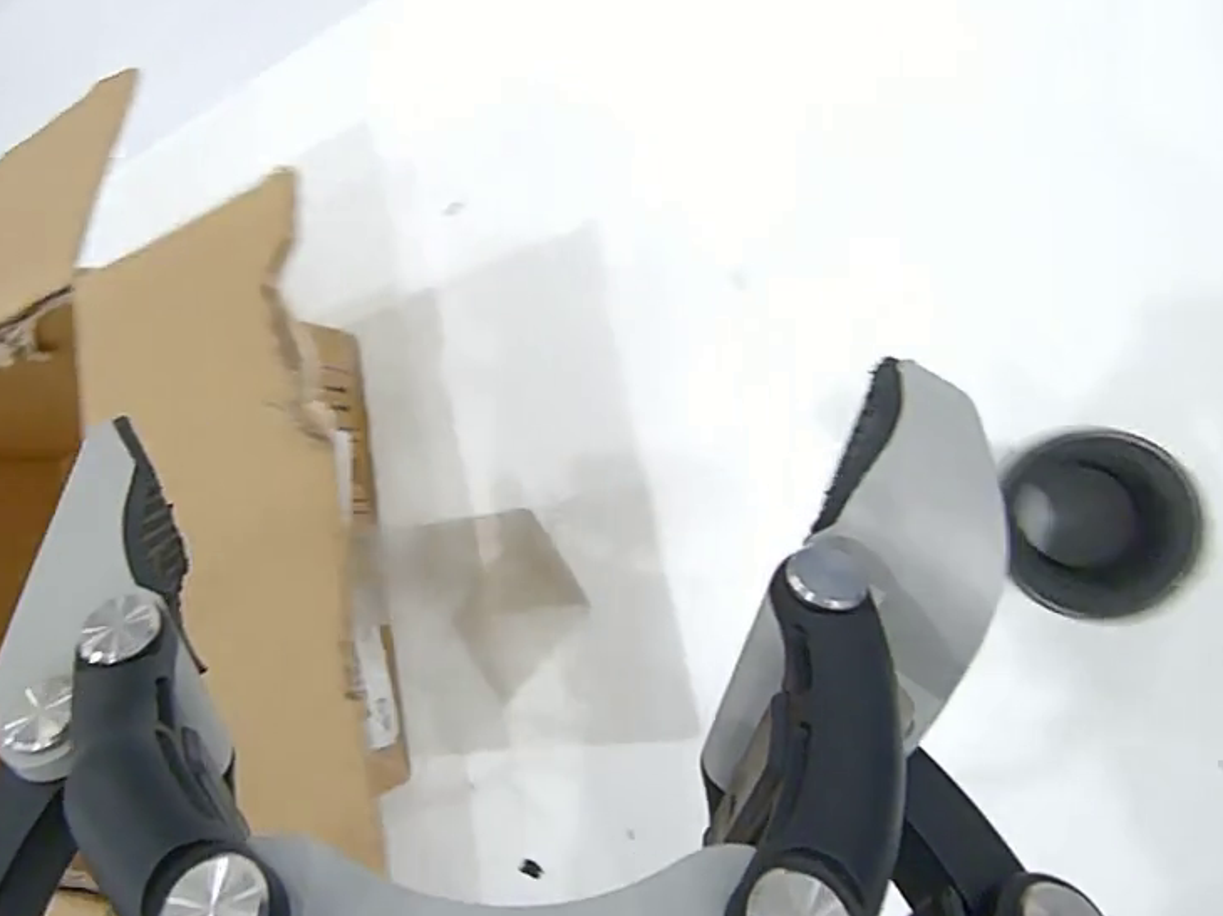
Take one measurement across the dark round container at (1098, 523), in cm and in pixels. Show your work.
Physical span ~ 5.0 cm
Opposite edges: (1096, 429), (1114, 621)
Span in the image = sqrt((1114 - 1096)**2 + (621 - 429)**2) = 193 px
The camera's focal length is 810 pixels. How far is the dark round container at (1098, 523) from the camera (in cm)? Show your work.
Distance from the camera = focal length * physical span / span in the image = 810 * 5.0 / 193 = 21.0 cm
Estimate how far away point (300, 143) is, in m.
0.494
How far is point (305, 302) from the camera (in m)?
0.475
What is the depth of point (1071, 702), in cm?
26.1
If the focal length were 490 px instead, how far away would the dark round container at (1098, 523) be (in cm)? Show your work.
Distance from the camera = focal length * physical span / span in the image = 490 * 5.0 / 193 = 12.7 cm
